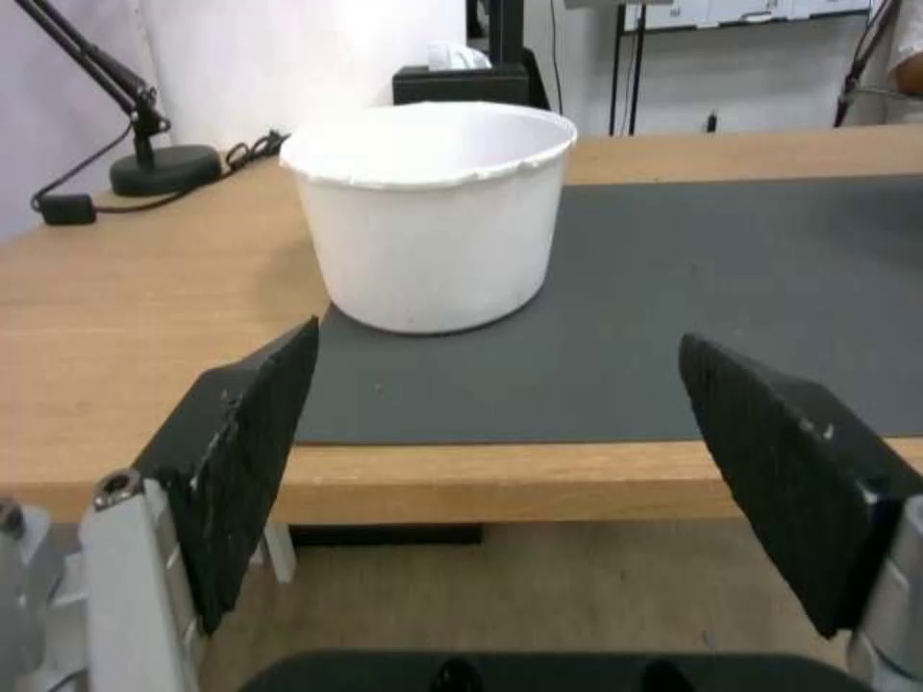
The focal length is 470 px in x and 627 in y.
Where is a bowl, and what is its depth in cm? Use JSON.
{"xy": [433, 216], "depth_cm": 29.5}
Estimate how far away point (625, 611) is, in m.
1.05
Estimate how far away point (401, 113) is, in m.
0.47
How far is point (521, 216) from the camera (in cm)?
32.3
